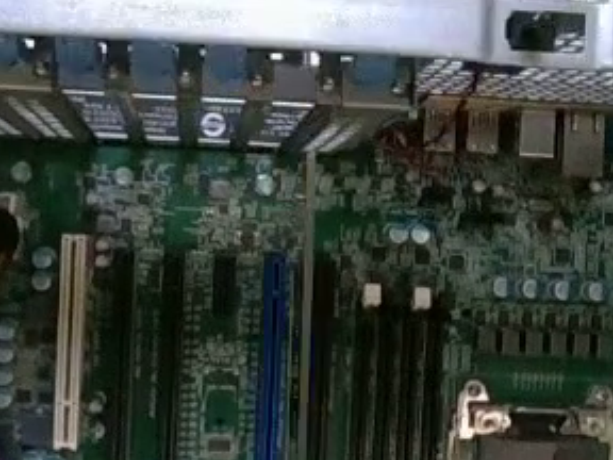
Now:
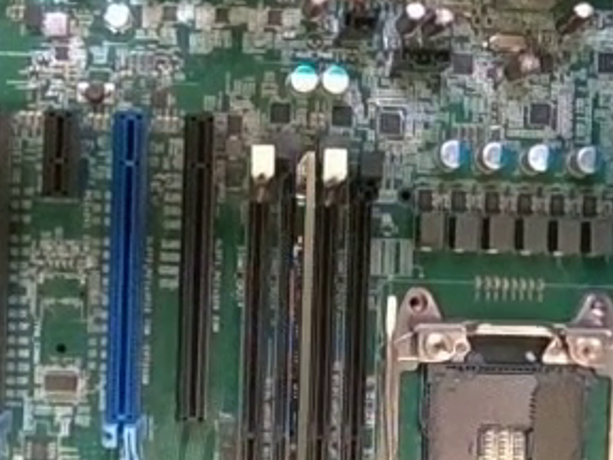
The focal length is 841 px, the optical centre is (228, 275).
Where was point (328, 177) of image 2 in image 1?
[417, 307]
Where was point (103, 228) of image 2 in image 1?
[252, 335]
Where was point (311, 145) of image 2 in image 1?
[403, 280]
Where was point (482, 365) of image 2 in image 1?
[518, 435]
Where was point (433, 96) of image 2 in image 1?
[487, 242]
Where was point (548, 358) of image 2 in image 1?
[565, 430]
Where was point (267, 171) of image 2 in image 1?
[374, 302]
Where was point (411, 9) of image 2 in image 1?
[475, 185]
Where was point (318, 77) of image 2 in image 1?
[408, 232]
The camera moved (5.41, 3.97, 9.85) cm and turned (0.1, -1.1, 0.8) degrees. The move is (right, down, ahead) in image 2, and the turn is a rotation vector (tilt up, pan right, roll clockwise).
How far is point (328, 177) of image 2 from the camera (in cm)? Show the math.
In image 1: (417, 307)
Lens distortion: small
Corrected for the turn = (417, 307) rotated by (-0.1, 1.1, -0.8) degrees = (434, 306)
Shift in y = 306 - 177 = 129 px
Pixels from centre = 306 - 275 = 31 px
Depth = (focal length · move down - pixels from centre · move ahead) / shift = (841 · 3.97 - 31 · 9.85) / 129 = (3338.77 - 305.35) / 129 = 3033.42 / 129 = 23.5 cm
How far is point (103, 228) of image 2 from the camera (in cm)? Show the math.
In image 1: (252, 335)
Lens distortion: small
Corrected for the turn = (252, 335) rotated by (-0.1, 1.1, -0.8) degrees = (269, 336)
Shift in x = 269 - 103 = 166 px
Pixels from centre = 269 - 228 = 41 px
Depth = (focal length · move right - pixels from centre · move ahead) / shift = (841 · 5.41 - 41 · 9.85) / 166 = (4549.81 - 403.85) / 166 = 4145.96 / 166 = 25.0 cm
